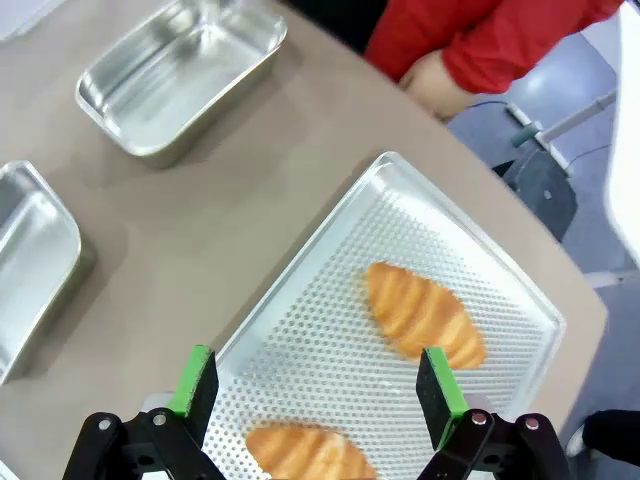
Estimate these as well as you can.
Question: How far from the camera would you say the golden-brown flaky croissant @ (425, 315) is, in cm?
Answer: Around 29.0 cm.

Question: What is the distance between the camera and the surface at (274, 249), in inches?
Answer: Depth: 12.6 in.

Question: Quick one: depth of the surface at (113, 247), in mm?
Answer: About 290 mm.

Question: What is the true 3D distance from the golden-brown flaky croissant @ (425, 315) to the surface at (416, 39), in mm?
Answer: roughly 329 mm

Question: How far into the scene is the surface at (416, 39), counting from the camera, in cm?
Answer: Roughly 38.6 cm from the viewpoint.

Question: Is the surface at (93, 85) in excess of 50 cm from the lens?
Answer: no

